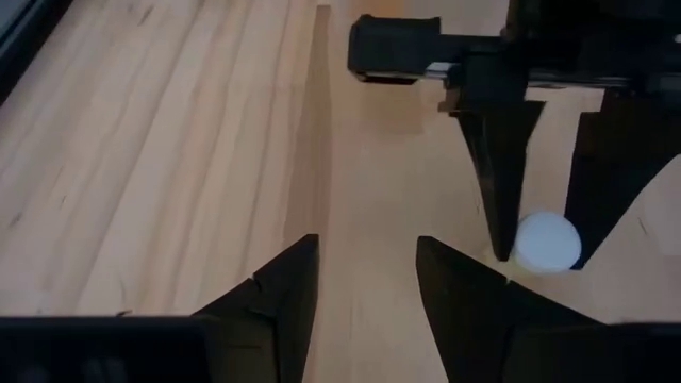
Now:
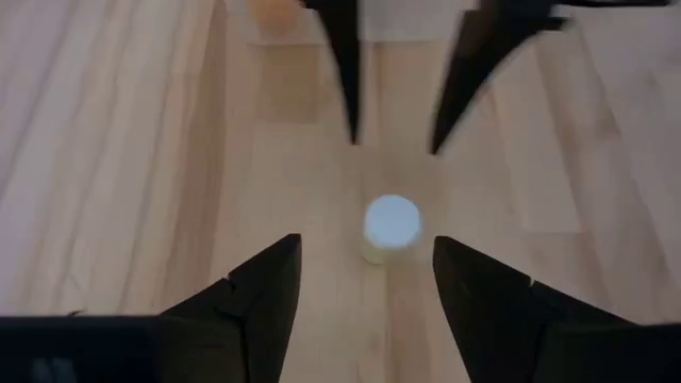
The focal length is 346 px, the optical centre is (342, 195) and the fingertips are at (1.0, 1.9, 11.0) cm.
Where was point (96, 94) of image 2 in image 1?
[207, 104]
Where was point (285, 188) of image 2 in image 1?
[395, 202]
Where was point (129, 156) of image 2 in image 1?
[237, 164]
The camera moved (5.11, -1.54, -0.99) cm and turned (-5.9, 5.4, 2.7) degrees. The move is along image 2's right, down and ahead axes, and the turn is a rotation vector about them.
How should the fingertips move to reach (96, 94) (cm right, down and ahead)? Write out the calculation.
Same point in image 1: (207, 104)
Lens distortion: small
Corrected for the turn = (207, 104) rotated by (5.9, -5.4, -2.7) degrees = (157, 68)
Shift in x = 157 - 96 = 61 px
Pixels from centre = 157 - 342 = -185 px
Depth = (focal length * move right - pixels from centre * move ahead) / shift = (346 * 5.11 - (-185) * (-0.99)) / 61 = (1768.06 - 183.15) / 61 = 1584.91 / 61 = 26.0 cm
Right of the camera ≈ -18.8 cm
Down from the camera ≈ -7.7 cm
From the fingertips = (right, down, depth) - fingertips = (-18.8, -7.7, 26.0) - (1.0, 1.9, 11.0) = (-19.8, -9.6, 15.0) cm
Between the fingers? no
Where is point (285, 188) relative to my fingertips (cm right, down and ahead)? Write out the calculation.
Same point in image 1: (395, 202)
Lens distortion: small
Corrected for the turn = (395, 202) rotated by (5.9, -5.4, -2.7) degrees = (362, 165)
Shift in x = 362 - 285 = 77 px
Pixels from centre = 362 - 342 = 20 px
Depth = (focal length * move right - pixels from centre * move ahead) / shift = (346 * 5.11 - 20 * (-0.99)) / 77 = (1768.06 - (-19.8)) / 77 = 1787.86 / 77 = 23.2 cm
Right of the camera = (x - centre x) * depth / focal length = (285 - 342) * 23.2 / 346 = -3.8 cm
Down from the camera = (y - centre y) * depth / focal length = (188 - 195) * 23.2 / 346 = -0.5 cm
From the fingertips = (right, down, depth) - fingertips = (-3.8, -0.5, 23.2) - (1.0, 1.9, 11.0) = (-4.8, -2.4, 12.2) cm
Between the fingers? no
